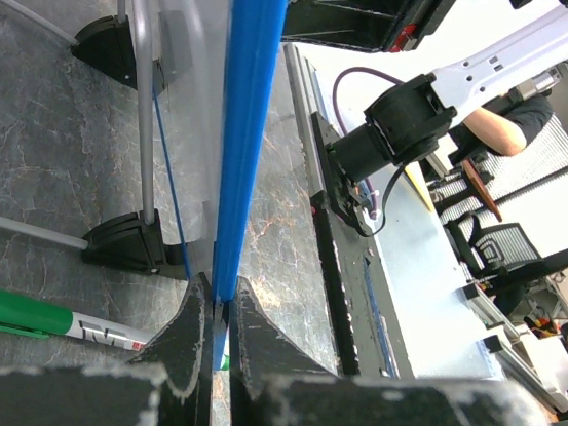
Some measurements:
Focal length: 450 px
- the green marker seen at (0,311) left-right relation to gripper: left
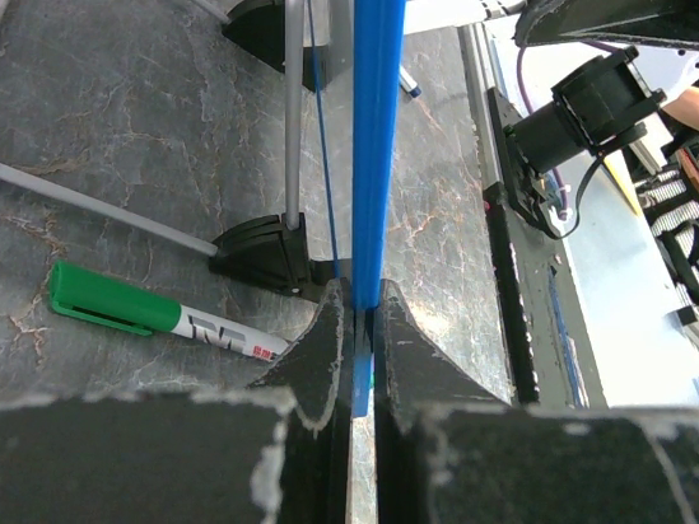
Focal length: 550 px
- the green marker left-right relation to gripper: left
